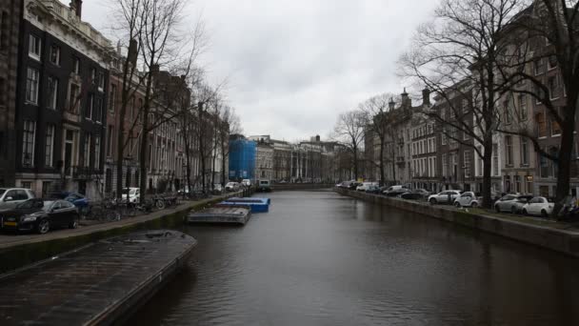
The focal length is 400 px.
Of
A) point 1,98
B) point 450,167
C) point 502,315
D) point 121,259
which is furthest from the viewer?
point 450,167

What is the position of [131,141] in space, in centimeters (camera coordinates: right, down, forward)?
(-1939, -264, 4959)

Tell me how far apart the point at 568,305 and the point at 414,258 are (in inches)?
271

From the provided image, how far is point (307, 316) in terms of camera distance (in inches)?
377

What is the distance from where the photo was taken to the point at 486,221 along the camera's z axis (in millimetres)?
24688

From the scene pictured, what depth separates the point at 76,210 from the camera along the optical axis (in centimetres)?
1941

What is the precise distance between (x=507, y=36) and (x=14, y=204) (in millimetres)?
26840

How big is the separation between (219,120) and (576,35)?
40439mm

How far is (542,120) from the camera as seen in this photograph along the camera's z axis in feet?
131

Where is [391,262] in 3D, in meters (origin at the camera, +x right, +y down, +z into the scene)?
(4.15, 4.03, 16.33)

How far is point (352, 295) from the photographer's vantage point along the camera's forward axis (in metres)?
11.5

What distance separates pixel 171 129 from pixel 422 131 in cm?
4587

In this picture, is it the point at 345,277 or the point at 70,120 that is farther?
the point at 70,120

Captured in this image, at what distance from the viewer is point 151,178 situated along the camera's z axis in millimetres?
54594

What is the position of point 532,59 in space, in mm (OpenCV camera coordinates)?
(11829, -5023, 19594)

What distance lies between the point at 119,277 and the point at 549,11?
22.2 metres

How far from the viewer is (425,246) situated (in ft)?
67.3

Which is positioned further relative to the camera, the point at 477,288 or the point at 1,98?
the point at 1,98

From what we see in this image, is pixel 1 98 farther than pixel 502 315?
Yes

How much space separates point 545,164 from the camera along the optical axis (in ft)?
128

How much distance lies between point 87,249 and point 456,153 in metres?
57.1

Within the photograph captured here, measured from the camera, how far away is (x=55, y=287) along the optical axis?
900cm

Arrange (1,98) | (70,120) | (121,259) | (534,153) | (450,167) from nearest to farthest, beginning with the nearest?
(121,259)
(1,98)
(70,120)
(534,153)
(450,167)
